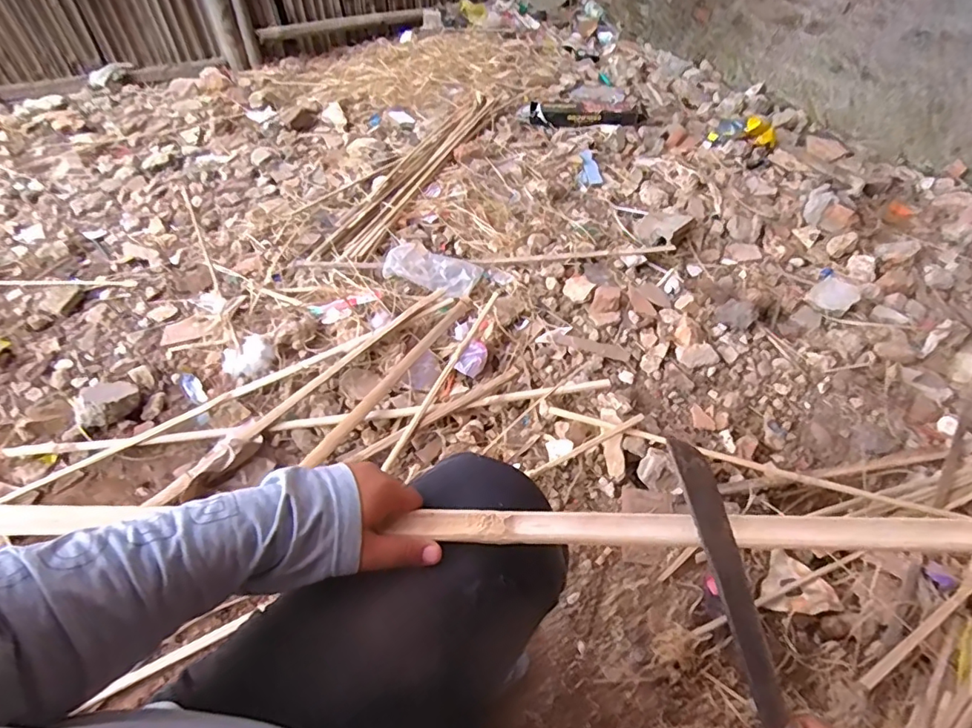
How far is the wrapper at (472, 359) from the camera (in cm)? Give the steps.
Opposite edges: (484, 343), (463, 374)
Physical size ≈ 7.3 cm
Apparent size = sqrt((484 - 463)^2 + (374 - 343)^2) = 37 px
Focal length ≈ 520 px
Depth = focal length * physical size / apparent size = 520 * 7.3 / 37 = 102.6 cm
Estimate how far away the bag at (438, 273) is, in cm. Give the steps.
Opposite edges: (386, 255), (478, 282)
Physical size ≈ 21.4 cm
Apparent size = sqrt((478 - 386)^2 + (282 - 255)^2) = 96 px
Depth = focal length * physical size / apparent size = 520 * 21.4 / 96 = 115.9 cm
